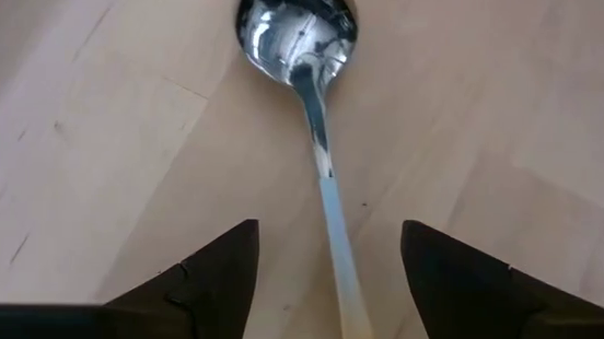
Where along the depth axis is point 498,50, counting from the camera?
1. 683 mm
2. 228 mm
3. 394 mm
4. 132 mm
Answer: 4.
Tell me the distance between the camera and point 487,185.
1. 1194 mm
2. 261 mm
3. 558 mm
4. 122 mm
Answer: 4.
Depth estimate for point 504,139, please.
1. 125 mm
2. 226 mm
Answer: 1.
What depth does the camera see point 176,257 at?
1. 72 mm
2. 113 mm
Answer: 2.
Compute the norm of the vector from point 504,139 to point 74,117.
1. 101 mm
2. 149 mm
Answer: 2.
Give me the range from the camera to point 297,118.
1. 235 mm
2. 123 mm
Answer: 2.
